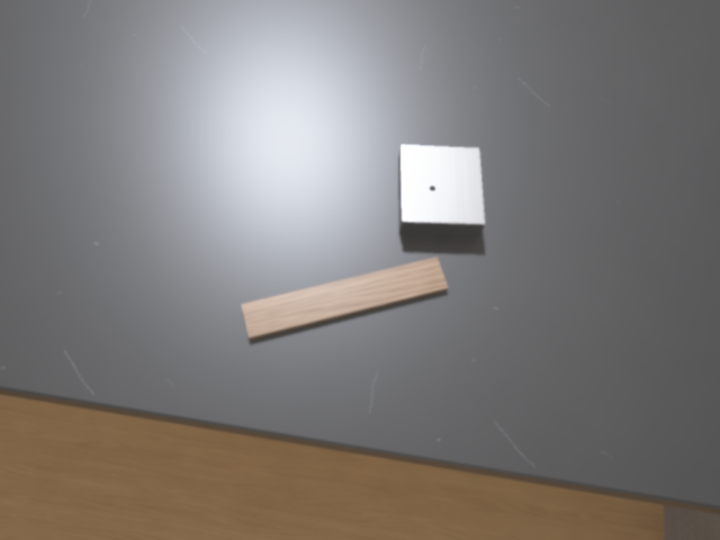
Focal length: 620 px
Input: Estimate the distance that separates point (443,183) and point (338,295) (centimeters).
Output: 11.9 cm
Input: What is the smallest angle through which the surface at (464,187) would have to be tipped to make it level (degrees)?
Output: 0 degrees
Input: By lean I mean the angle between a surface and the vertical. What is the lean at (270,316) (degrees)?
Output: 90 degrees
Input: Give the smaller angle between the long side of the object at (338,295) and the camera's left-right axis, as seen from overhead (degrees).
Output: 16 degrees
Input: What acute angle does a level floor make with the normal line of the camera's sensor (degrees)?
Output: 67 degrees
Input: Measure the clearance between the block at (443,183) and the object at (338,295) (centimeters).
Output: 2.1 cm
